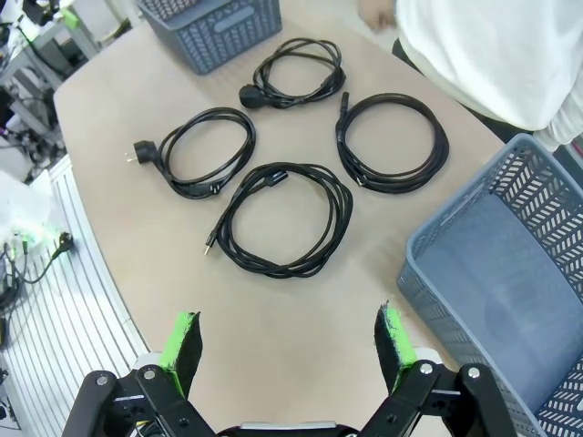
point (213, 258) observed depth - 0.44 m.
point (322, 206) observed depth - 0.44 m.
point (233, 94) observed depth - 0.54 m.
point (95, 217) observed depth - 0.49 m.
